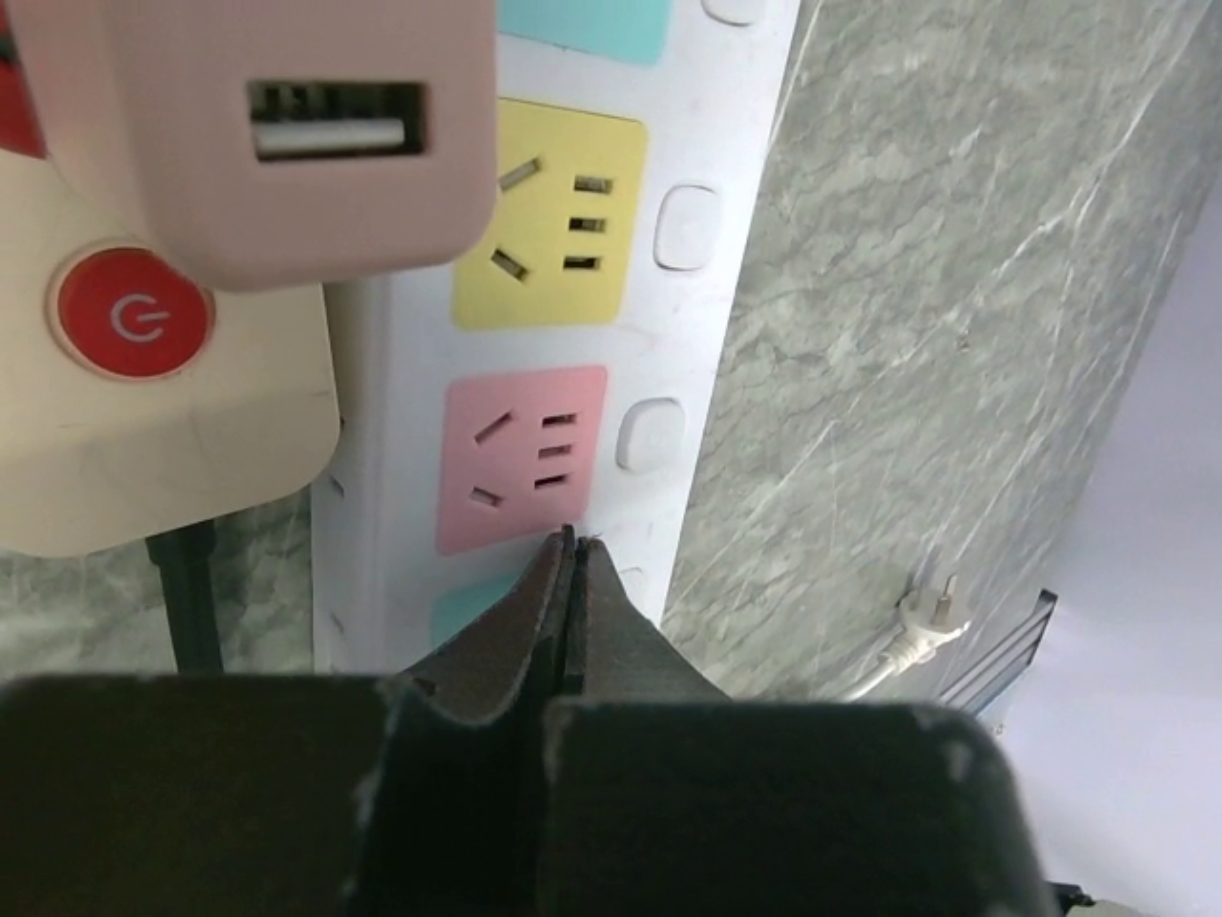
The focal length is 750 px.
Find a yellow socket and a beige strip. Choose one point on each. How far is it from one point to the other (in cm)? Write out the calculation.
Yellow socket: pixel (554, 214), depth ≈ 11.8 cm
Beige strip: pixel (172, 440), depth ≈ 9.7 cm
Gap in the image plane ≈ 6.1 cm
Depth gap = 11.8 - 9.7 = 2.1 cm
Total distance = √(gap in the image plane² + depth gap²) = √(6.1² + 2.1²) = 6.5 cm
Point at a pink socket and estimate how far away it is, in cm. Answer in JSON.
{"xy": [522, 459], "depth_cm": 13.6}
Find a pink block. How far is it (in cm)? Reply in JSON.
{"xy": [268, 125], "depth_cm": 4.8}
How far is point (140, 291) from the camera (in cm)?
8.7
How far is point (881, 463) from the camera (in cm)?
29.8
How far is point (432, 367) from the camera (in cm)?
11.5
